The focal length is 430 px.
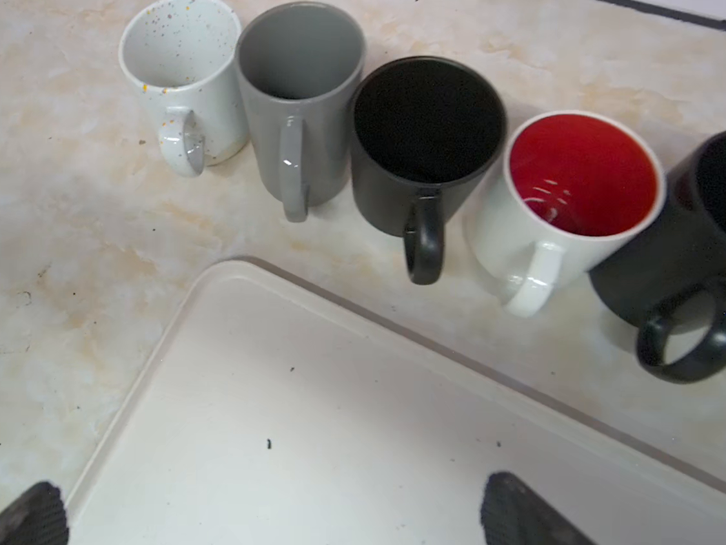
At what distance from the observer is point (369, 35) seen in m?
0.422

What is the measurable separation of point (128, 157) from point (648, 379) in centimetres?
41.7

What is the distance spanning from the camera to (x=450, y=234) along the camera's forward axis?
351 mm

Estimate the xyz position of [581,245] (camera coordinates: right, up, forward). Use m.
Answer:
(0.113, 0.015, 0.266)

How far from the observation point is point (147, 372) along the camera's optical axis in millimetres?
279

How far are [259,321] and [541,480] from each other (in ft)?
0.643

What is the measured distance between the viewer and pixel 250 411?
0.284m

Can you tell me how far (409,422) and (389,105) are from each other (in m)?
0.194

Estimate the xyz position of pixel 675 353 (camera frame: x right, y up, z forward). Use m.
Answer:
(0.194, -0.047, 0.333)

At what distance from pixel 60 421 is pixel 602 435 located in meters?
0.347

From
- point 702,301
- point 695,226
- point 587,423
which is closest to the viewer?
point 695,226

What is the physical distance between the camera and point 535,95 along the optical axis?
1.332ft

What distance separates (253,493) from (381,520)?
0.078 m

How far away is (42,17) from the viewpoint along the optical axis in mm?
404

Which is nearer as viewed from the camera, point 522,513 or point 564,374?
point 522,513

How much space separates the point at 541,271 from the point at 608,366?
9.8 cm

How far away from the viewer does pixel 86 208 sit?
1.075ft

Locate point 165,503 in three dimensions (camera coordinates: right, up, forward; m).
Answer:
(-0.125, -0.136, 0.259)

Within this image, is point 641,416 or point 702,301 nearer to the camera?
point 702,301

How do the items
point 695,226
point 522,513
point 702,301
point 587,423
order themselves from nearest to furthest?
1. point 522,513
2. point 695,226
3. point 702,301
4. point 587,423

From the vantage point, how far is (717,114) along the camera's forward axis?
41.1 cm

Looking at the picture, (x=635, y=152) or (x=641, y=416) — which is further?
(x=641, y=416)

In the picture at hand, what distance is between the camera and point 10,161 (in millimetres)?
337
